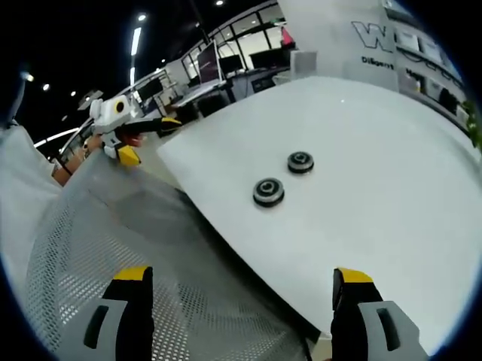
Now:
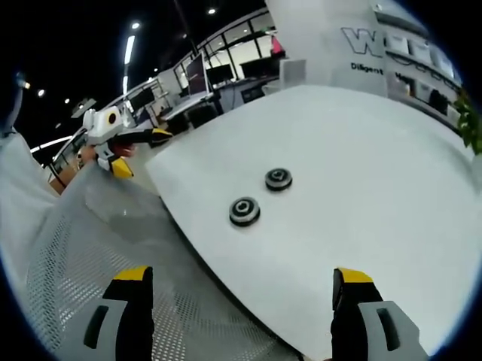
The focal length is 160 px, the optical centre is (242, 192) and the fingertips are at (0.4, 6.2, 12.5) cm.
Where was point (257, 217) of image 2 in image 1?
[281, 198]
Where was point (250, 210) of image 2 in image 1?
[275, 191]
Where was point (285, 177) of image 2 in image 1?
[307, 161]
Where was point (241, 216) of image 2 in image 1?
[266, 196]
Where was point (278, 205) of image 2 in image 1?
[300, 188]
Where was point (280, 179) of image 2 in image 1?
[302, 162]
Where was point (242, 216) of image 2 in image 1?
[266, 196]
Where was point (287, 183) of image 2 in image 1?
[309, 166]
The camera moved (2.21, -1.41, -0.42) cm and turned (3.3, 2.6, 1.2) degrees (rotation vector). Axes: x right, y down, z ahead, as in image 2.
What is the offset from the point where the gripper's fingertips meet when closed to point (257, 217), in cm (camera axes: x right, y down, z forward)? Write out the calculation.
In image 1: (281, 198)
Lens distortion: small
Corrected for the turn = (281, 198) rotated by (-3.3, -2.6, -1.2) degrees = (274, 206)
Disparity in x = 274 - 257 = 17 px
Pixels from centre = 274 - 242 = 32 px
Depth = (focal length * move right - pixels from centre * move ahead) / disparity = (160 * 2.21 - 32 * (-0.42)) / 17 = (353.6 - (-13.44)) / 17 = 367.04 / 17 = 21.6 cm
Right of the camera = (x - centre x) * depth / focal length = (257 - 242) * 21.6 / 160 = 2.0 cm
Down from the camera = (y - centre y) * depth / focal length = (217 - 192) * 21.6 / 160 = 3.4 cm
Offset = (right, down, depth) - fingertips = (2.0, 3.4, 21.6) - (0.4, 6.2, 12.5) = (1.6, -2.8, 9.1) cm
Would the fingertips close on that exact spot? no
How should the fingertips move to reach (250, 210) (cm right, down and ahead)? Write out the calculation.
In image 1: (275, 191)
Lens distortion: small
Corrected for the turn = (275, 191) rotated by (-3.3, -2.6, -1.2) degrees = (268, 200)
Disparity in x = 268 - 250 = 18 px
Pixels from centre = 268 - 242 = 26 px
Depth = (focal length * move right - pixels from centre * move ahead) / disparity = (160 * 2.21 - 26 * (-0.42)) / 18 = (353.6 - (-10.92)) / 18 = 364.52 / 18 = 20.3 cm
Right of the camera = (x - centre x) * depth / focal length = (250 - 242) * 20.3 / 160 = 1.0 cm
Down from the camera = (y - centre y) * depth / focal length = (210 - 192) * 20.3 / 160 = 2.3 cm
Offset = (right, down, depth) - fingertips = (1.0, 2.3, 20.3) - (0.4, 6.2, 12.5) = (0.6, -3.9, 7.8) cm
Would the fingertips close on that exact spot? no
